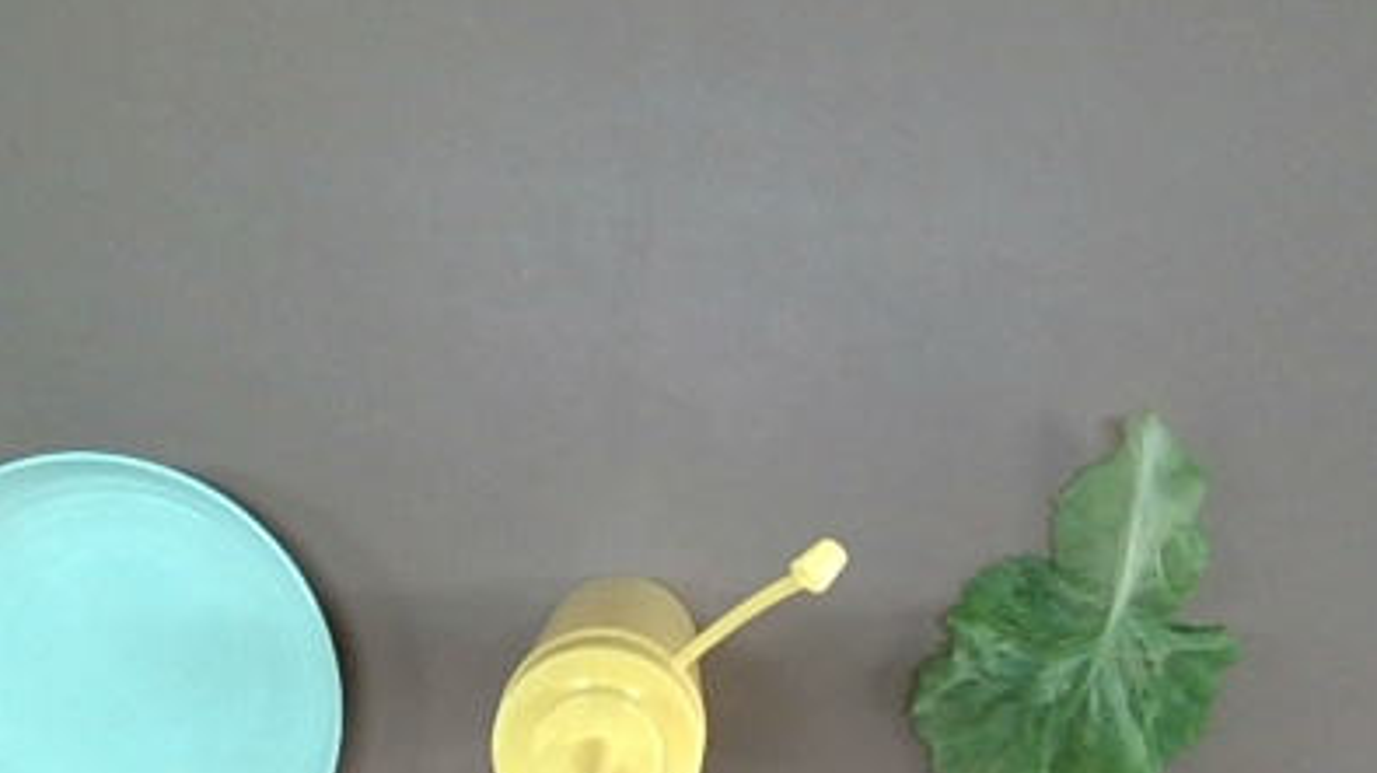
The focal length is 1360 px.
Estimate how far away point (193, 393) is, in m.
0.544
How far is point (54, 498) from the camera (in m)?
0.538
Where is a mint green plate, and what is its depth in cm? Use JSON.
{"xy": [92, 666], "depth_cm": 55.2}
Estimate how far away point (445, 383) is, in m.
0.541
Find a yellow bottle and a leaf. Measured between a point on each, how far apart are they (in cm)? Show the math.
Yellow bottle: at (599, 725), depth ≈ 38.9 cm
Leaf: at (1057, 701), depth ≈ 53.8 cm
Difference across the image ≈ 17.0 cm
Depth difference = 53.8 - 38.9 = 14.9 cm
Total distance = √(difference across the image² + depth difference²) = √(17.0² + 14.9²) = 22.6 cm
